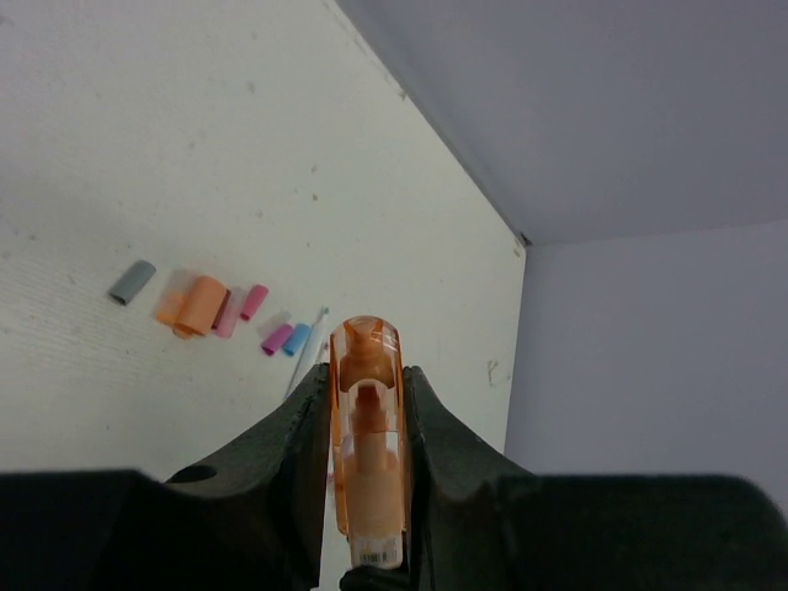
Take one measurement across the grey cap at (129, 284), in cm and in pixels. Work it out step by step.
Physical size: about 3.1 cm
Edges: (115, 301), (148, 263)
Size in pixels = sqrt((148 - 115)^2 + (301 - 263)^2) = 50 px
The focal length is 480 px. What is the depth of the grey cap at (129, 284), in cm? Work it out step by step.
Depth = focal length * physical size / size in pixels = 480 * 3.1 / 50 = 29.8 cm
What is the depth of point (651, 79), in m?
0.556
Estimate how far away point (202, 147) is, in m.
0.357
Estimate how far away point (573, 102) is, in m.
0.610
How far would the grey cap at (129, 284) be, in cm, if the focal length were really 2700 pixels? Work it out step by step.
Depth = focal length * physical size / size in pixels = 2700 * 3.1 / 50 = 167.4 cm
